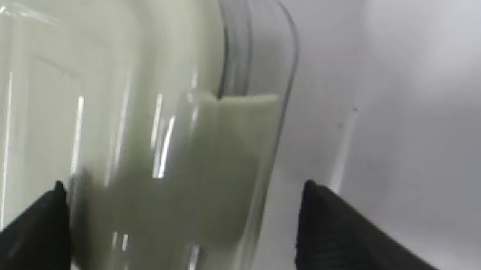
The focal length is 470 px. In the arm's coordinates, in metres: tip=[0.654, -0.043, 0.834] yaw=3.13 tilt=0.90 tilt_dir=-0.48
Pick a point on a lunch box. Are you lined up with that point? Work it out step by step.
Lunch box: at (138, 142)
Where the gripper would land, going straight down: (182, 214)
Offset right in the image ≈ 0.009 m (as if seen from straight overhead; perspective puts the point's pixel left of the landing spot)
Offset up in the image ≈ 0.021 m
Image right, in the arm's axes = (cos(yaw), sin(yaw)) = (cos(3.13), sin(3.13)) = (-1.000, 0.012)
Image up, in the arm's axes = (-sin(yaw), cos(yaw)) = (-0.012, -1.000)
Move = offset right · image right + offset up · image up = 0.009 · (-1.000, 0.012) + 0.021 · (-0.012, -1.000) = (-0.009, -0.021) m
Goal = tip + move = (0.654, -0.043) + (-0.009, -0.021) = (0.645, -0.064) m
Distance to move = √((-0.009)² + (-0.021)²) = 0.023 m
Lined up (within 0.02 m)? 0.023 ≥ 0.02, so no
